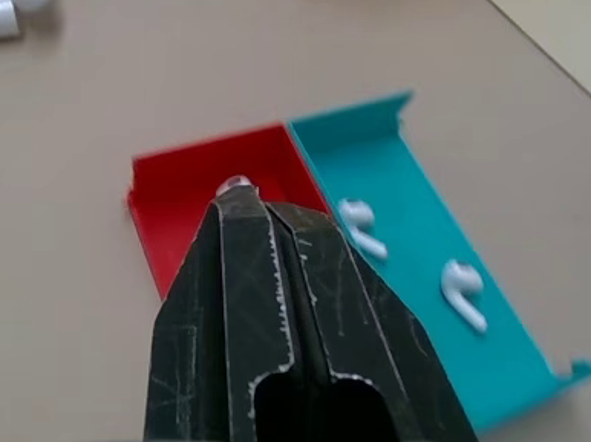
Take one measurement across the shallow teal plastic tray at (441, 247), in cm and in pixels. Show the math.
Physical span ≈ 14.7 cm
Edges: (351, 108), (542, 401)
Apparent span = sqrt((542 - 351)^2 + (401 - 108)^2) = 350 px
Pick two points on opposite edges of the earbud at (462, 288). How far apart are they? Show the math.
Physical span ≈ 2.7 cm
Edges: (460, 261), (465, 320)
Apparent span = sqrt((465 - 460)^2 + (320 - 261)^2) = 59 px
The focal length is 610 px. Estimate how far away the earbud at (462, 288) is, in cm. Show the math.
Distance = focal length * physical span / apparent span = 610 * 2.7 / 59 = 27.9 cm
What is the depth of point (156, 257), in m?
0.26
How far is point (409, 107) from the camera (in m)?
0.33
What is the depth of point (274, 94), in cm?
32.4
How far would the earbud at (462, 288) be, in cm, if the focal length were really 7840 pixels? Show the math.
Distance = focal length * physical span / apparent span = 7840 * 2.7 / 59 = 358.8 cm
